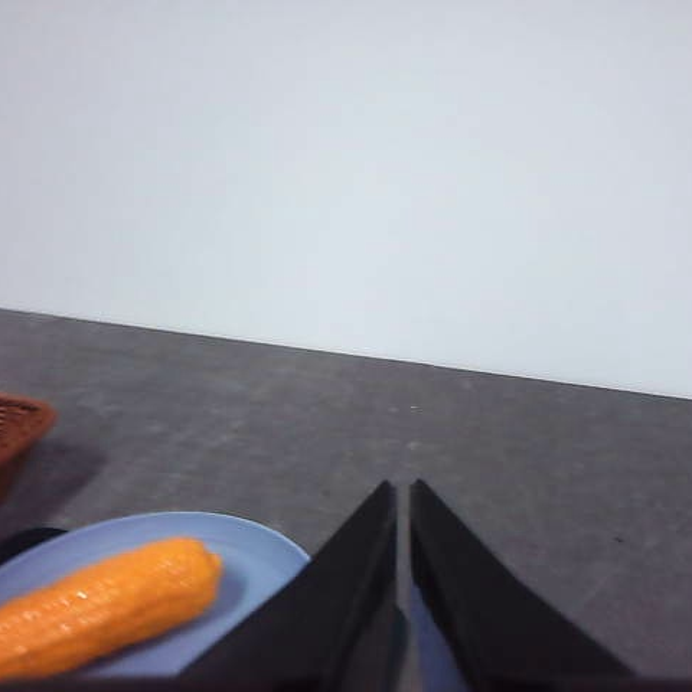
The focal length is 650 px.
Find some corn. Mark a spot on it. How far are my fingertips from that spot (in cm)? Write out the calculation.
Where the fingertips would meet: at (404, 500), depth ≈ 12.3 cm
Corn: at (120, 601), depth ≈ 33.5 cm
Ahead = object depth − fingertip depth = 33.5 − 12.3 = 21.2 cm
Right of the fingertips ≈ -14.4 cm
Down from the fingertips ≈ 10.3 cm
Distance = √(ahead² + right² + down²) = √(21.2² + (-14.4)² + 10.3²) = 27.6 cm
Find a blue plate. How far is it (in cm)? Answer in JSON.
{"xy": [261, 558], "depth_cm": 41.4}
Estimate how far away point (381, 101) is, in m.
0.673
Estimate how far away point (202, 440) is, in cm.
57.9
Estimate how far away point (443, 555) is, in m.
0.089
